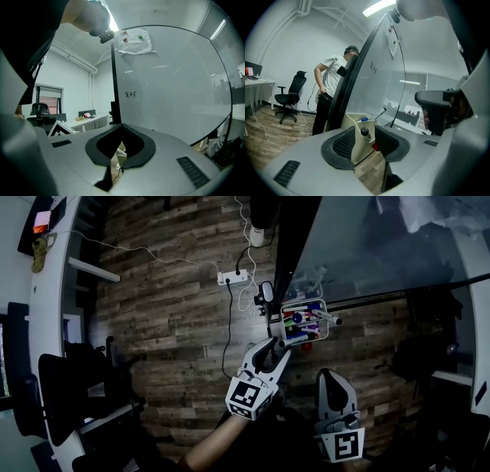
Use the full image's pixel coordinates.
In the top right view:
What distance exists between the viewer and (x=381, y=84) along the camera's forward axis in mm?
299

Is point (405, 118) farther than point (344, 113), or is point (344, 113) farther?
point (405, 118)

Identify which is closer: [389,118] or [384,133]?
[384,133]

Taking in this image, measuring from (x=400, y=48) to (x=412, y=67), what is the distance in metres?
1.78

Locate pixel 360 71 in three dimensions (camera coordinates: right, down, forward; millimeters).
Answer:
(-20, -84, 175)

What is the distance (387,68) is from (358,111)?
0.968 feet

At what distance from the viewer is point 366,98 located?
23.3 centimetres

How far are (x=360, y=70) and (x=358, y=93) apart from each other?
76mm

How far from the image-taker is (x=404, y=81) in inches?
39.53

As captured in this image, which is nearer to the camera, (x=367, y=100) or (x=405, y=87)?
(x=367, y=100)

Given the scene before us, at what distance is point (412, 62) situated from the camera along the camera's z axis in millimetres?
1617

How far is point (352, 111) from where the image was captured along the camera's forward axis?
0.19 meters

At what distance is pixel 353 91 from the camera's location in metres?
0.17

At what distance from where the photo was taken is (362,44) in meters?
2.02

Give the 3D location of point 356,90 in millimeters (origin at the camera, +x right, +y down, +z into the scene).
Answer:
(-34, -24, 183)

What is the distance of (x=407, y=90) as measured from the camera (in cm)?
164.1

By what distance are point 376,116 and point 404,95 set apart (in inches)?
73.03
